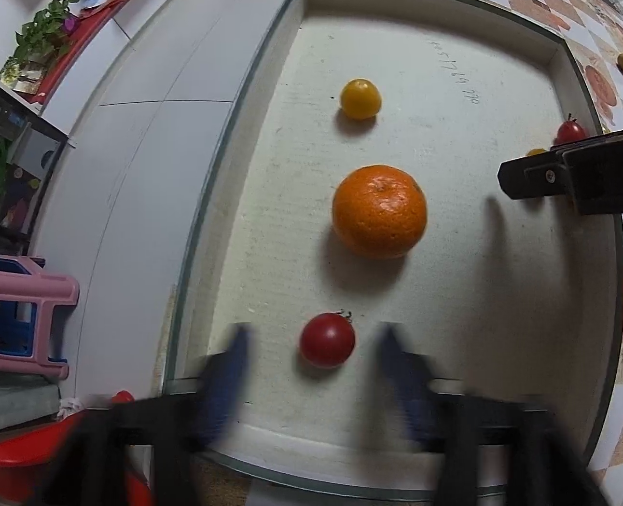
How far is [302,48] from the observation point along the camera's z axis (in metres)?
0.164

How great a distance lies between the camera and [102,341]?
75.6cm

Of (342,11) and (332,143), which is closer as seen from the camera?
(332,143)

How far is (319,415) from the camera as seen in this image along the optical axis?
124 mm

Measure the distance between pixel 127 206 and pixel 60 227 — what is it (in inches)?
15.86

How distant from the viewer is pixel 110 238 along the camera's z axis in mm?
818

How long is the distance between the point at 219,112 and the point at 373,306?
91.3 cm

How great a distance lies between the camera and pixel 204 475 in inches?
4.83

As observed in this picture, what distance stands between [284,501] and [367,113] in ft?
0.682

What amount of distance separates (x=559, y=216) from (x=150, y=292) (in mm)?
889

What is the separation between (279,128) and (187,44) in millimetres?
1253

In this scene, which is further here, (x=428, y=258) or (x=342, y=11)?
(x=342, y=11)

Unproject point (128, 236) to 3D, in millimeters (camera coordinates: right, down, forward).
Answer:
(-576, -53, 809)

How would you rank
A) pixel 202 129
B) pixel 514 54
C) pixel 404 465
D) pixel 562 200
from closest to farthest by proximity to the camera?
pixel 404 465
pixel 562 200
pixel 514 54
pixel 202 129

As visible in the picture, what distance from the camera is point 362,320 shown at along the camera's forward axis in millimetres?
129

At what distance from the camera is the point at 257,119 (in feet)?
0.475

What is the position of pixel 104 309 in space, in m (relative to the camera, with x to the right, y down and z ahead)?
(-0.663, 0.181, 0.775)

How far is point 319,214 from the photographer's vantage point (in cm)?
14.0

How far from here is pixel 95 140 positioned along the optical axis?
921 mm

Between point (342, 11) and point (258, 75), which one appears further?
point (342, 11)

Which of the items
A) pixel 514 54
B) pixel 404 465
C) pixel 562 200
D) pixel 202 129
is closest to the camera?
pixel 404 465

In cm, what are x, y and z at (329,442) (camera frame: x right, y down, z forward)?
(0.8, 8.9, 12.1)

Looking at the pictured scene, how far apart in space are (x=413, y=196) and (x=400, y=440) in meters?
0.111
